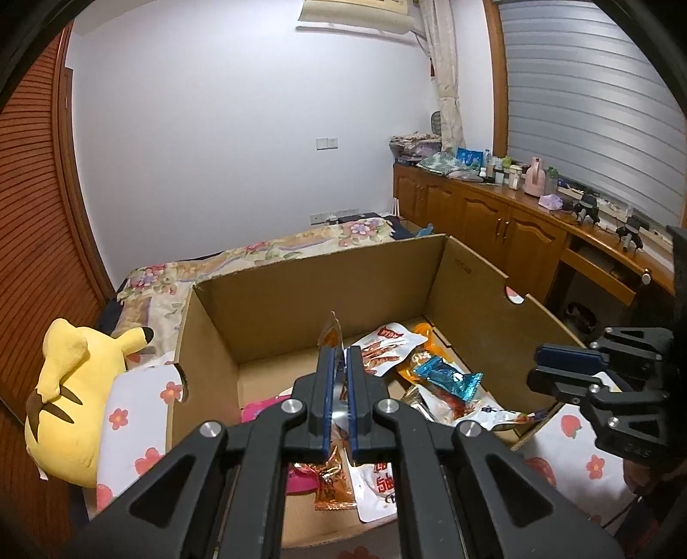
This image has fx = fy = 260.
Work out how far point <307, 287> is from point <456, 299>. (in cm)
17.9 centimetres
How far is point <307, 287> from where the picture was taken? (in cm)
28.5 centimetres
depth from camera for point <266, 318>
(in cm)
28.6 centimetres
